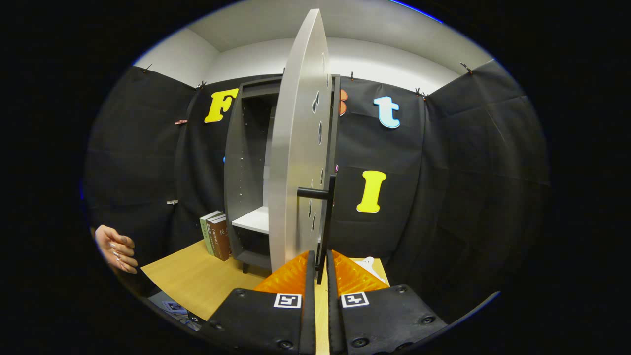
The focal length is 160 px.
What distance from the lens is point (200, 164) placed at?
0.87 m

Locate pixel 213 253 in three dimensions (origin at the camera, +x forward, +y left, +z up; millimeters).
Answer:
(626, 544, -412)

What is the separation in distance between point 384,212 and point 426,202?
306 millimetres

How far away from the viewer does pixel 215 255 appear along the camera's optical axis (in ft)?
2.05

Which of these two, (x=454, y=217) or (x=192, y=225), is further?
(x=192, y=225)

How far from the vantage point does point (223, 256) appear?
2.005ft

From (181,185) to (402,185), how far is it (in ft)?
5.12

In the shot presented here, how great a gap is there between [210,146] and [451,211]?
1597 millimetres

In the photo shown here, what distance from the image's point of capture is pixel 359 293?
63mm

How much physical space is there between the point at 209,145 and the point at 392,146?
1.17 metres

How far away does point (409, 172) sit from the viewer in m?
0.92

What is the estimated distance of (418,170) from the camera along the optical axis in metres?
0.92

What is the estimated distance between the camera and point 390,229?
3.202 feet

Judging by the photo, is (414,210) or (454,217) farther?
(414,210)

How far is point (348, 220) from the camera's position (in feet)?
3.13

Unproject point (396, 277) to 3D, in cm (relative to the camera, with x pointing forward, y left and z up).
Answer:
(95.5, -60.5, -83.9)
